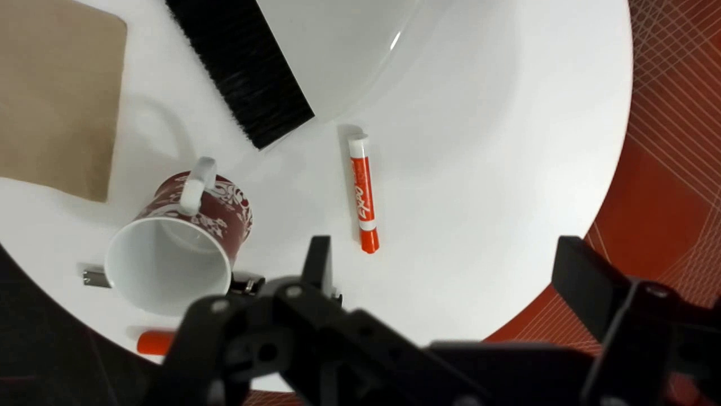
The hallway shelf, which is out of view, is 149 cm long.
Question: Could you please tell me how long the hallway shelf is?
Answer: The hallway shelf is 149 cm long.

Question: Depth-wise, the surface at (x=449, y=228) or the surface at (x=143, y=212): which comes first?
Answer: That would be the surface at (x=143, y=212).

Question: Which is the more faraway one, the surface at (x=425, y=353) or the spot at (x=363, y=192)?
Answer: the spot at (x=363, y=192)

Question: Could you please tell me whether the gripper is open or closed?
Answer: Open

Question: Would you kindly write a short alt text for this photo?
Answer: A robot gripper reaches over a round white table holding several household items.

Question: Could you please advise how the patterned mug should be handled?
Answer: Gently, as it may break

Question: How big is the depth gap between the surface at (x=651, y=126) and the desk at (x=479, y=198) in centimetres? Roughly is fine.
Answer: I'd say 26cm.

